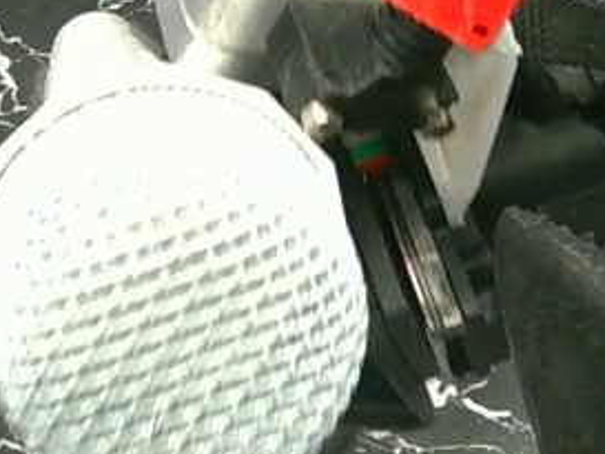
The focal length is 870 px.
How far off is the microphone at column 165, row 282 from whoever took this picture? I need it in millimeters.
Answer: 91
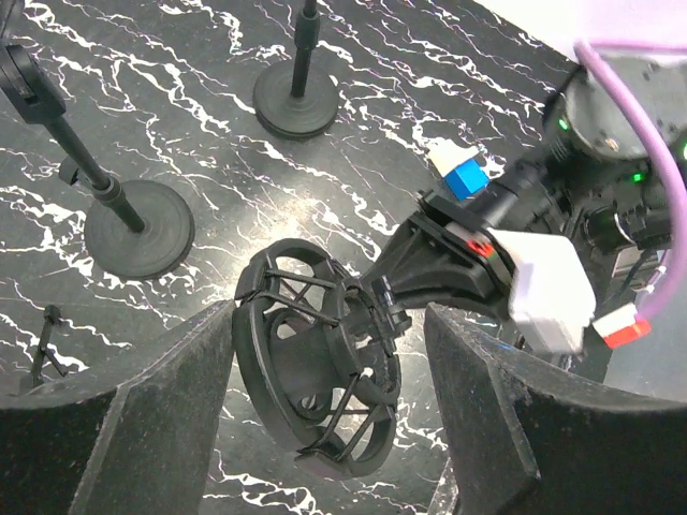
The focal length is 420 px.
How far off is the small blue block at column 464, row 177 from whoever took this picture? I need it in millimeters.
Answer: 532
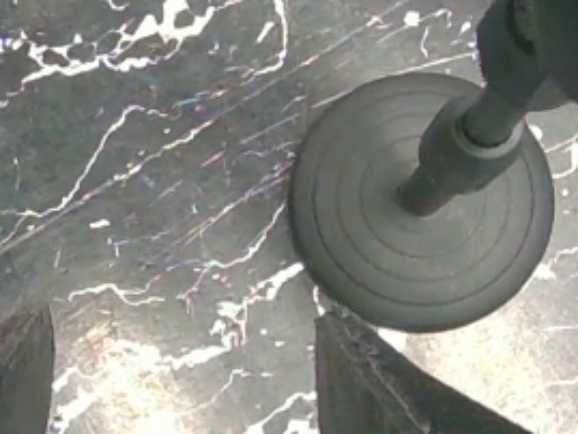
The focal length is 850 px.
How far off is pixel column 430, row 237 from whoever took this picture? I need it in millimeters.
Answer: 371
